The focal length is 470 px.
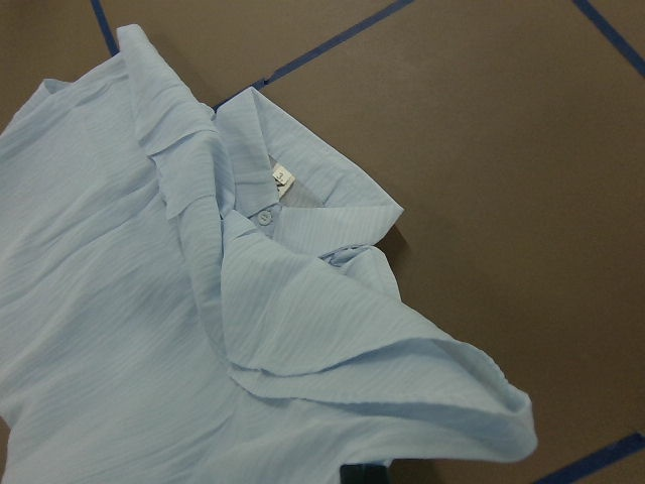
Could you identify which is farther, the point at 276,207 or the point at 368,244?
the point at 276,207

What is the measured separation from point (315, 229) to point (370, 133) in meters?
0.098

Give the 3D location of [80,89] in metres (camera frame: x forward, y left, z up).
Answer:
(0.476, 0.249, 0.155)

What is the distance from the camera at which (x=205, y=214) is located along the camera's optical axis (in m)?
0.330

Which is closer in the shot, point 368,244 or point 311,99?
point 368,244

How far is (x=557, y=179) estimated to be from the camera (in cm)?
33.6

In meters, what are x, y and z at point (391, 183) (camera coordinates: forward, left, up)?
(0.359, -0.052, 0.044)

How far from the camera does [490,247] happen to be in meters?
0.329

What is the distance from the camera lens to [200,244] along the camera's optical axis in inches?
12.82

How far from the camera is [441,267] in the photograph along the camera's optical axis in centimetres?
33.0

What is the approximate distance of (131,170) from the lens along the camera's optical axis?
0.406 meters

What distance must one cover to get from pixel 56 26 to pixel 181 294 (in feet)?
1.303

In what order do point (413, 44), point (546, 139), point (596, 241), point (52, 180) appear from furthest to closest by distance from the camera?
point (52, 180) → point (413, 44) → point (546, 139) → point (596, 241)

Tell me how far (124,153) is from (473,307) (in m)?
0.319

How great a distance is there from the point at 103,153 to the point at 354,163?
0.229 m

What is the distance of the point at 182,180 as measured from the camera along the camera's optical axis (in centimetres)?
34.9

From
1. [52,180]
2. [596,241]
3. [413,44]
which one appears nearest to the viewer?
[596,241]

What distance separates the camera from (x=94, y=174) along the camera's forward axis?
411mm

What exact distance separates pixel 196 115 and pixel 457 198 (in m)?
0.223

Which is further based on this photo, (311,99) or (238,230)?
(311,99)

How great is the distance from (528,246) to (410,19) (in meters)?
0.227

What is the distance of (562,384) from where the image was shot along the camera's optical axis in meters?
0.293

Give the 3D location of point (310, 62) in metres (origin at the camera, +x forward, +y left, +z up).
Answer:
(0.419, 0.012, 0.160)
